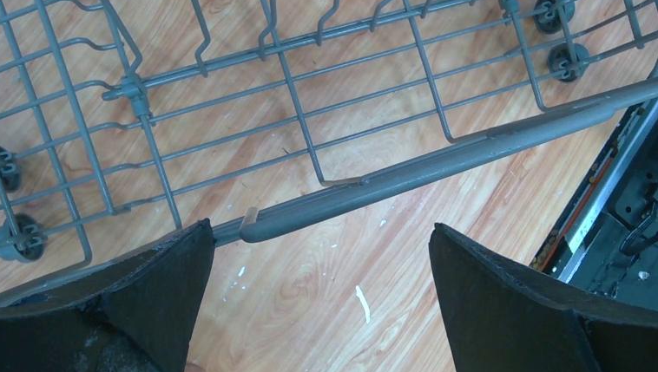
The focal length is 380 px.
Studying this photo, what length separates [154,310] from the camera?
0.096 meters

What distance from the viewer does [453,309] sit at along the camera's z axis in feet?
0.401

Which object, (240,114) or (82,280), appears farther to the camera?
(240,114)

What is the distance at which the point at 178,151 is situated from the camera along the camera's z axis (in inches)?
11.85

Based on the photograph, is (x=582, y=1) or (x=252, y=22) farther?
(x=582, y=1)

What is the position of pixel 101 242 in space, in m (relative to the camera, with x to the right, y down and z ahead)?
(-0.179, 0.044, 0.291)

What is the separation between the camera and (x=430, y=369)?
1.082 feet

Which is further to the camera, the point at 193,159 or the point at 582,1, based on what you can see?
the point at 582,1

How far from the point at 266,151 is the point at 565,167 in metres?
0.278

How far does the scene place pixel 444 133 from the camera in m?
0.322

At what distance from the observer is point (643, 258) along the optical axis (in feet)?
1.172

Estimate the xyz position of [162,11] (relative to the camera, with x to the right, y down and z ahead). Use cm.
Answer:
(-13.5, -14.2, 30.1)

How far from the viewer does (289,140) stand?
1.032 ft

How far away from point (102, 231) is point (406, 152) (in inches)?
10.13

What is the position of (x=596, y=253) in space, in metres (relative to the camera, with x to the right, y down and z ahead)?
(0.255, 0.064, 0.356)

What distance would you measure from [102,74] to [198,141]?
0.091 metres

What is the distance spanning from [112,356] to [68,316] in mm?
18

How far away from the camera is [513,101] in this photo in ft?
1.132

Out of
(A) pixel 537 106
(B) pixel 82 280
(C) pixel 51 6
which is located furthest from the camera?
(A) pixel 537 106

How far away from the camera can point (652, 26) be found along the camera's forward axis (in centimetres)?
37.0

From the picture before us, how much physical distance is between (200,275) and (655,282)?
43.0 cm

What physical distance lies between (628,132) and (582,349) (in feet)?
1.315

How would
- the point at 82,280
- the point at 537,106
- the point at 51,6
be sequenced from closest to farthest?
the point at 82,280 < the point at 51,6 < the point at 537,106
